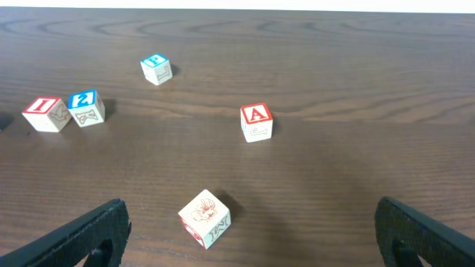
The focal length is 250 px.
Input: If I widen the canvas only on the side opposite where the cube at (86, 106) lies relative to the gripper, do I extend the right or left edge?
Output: right
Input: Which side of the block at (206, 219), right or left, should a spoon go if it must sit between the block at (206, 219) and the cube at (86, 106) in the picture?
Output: left
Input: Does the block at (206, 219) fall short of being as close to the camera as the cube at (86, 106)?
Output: no
